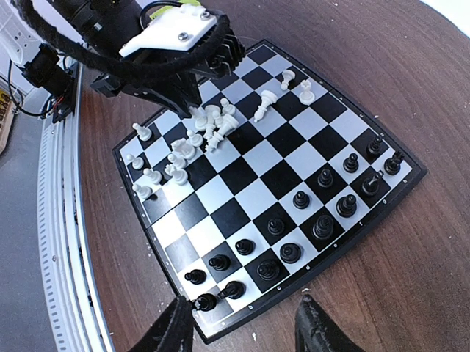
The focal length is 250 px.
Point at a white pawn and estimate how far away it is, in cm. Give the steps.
Location: (144, 132)
Opposite edges: (133, 128), (150, 137)
Apparent size = √((150 - 133)² + (137 - 128)²) = 19 px
Actual size ≈ 2.5 cm
Distance = focal length × actual size / apparent size = 250 × 2.5 / 19 = 32.9 cm
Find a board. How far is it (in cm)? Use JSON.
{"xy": [242, 185], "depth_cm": 25.3}
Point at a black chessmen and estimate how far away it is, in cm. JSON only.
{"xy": [346, 207], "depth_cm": 19.6}
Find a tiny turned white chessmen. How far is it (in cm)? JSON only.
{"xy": [305, 97], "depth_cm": 26.4}
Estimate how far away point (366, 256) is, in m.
0.209
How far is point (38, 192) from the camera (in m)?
0.375
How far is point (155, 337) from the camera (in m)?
0.061
